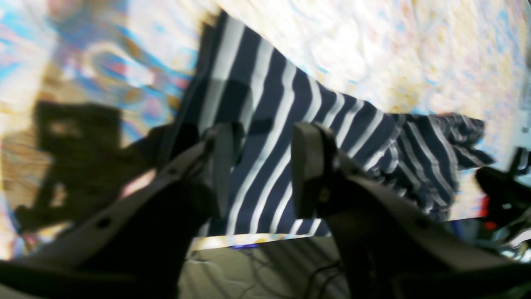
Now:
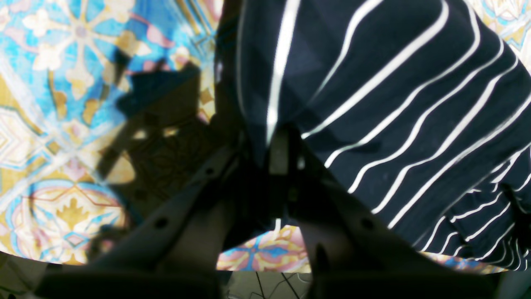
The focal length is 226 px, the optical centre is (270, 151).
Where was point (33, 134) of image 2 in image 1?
out of view
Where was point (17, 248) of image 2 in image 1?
out of view
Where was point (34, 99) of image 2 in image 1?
out of view
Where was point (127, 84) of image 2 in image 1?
out of view
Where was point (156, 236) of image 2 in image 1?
on the gripper
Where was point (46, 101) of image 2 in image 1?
out of view
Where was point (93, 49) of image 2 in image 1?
out of view
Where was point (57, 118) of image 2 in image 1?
out of view
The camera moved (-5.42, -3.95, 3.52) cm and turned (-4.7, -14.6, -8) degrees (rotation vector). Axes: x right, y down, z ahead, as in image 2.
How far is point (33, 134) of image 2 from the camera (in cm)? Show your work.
Same point in image 1: out of view, so can't triangulate
Depth by eye ~ 12.0 cm
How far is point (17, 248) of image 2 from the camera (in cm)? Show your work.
Same point in image 1: out of view, so can't triangulate
Depth by eye ~ 14.0 cm
